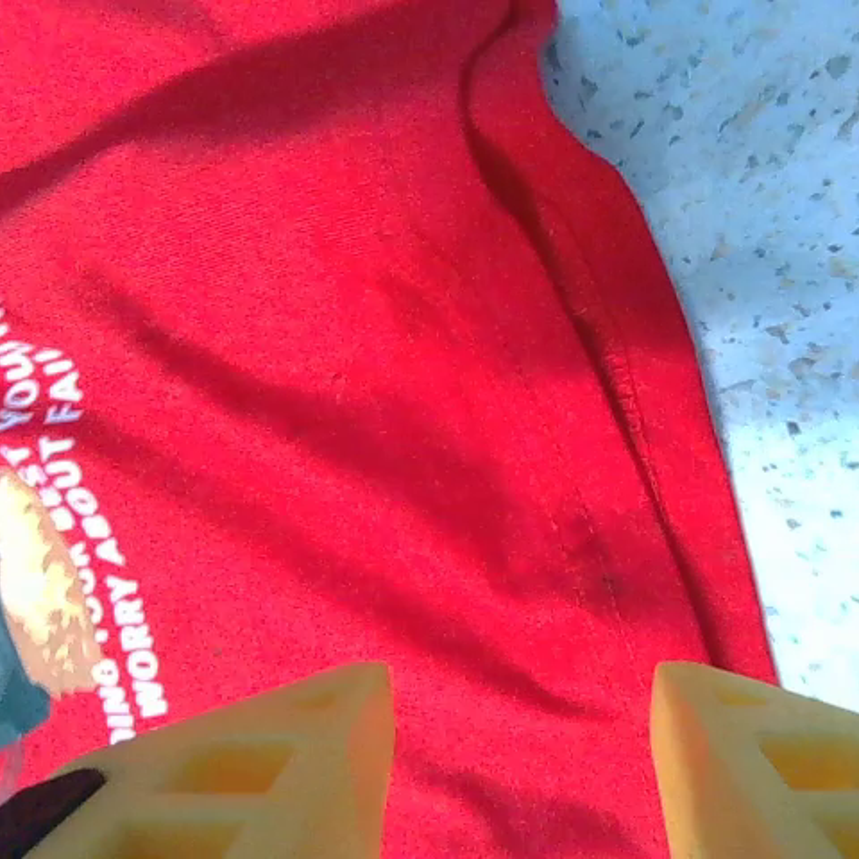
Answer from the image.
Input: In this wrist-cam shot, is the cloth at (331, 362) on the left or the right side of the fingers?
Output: I'd say left.
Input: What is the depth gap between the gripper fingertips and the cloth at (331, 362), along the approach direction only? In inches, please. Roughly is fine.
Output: 3 in from the fingertips.
